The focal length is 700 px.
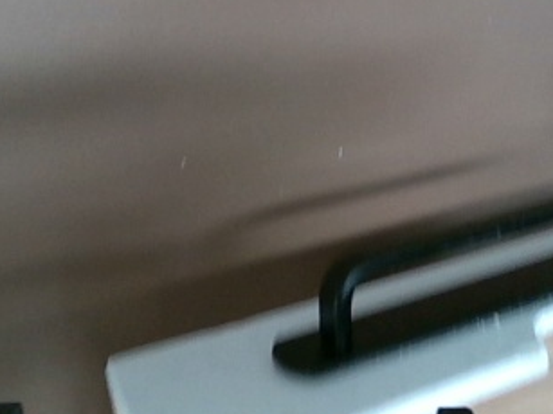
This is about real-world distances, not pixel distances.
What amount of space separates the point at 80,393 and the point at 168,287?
0.246 feet

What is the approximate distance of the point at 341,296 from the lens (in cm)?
26.5

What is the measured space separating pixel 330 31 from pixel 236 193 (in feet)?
0.346

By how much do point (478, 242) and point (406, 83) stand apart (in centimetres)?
15.3

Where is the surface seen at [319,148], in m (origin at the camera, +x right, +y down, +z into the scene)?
(0.025, -0.035, 0.407)

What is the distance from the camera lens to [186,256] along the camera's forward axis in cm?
39.4

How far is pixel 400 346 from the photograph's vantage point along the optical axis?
0.883 feet

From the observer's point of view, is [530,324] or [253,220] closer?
[530,324]

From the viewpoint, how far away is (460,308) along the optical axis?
289 millimetres

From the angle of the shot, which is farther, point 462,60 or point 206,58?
point 462,60

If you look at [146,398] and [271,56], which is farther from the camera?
[271,56]

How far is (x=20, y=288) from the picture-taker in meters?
0.359

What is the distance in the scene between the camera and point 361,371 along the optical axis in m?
0.261

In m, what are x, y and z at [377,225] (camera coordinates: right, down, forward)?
(0.063, 0.011, 0.442)

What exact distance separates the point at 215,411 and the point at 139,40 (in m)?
0.189

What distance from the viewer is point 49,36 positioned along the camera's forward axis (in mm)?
327

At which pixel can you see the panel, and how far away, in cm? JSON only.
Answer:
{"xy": [415, 375], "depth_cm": 25.6}

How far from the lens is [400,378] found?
0.833ft
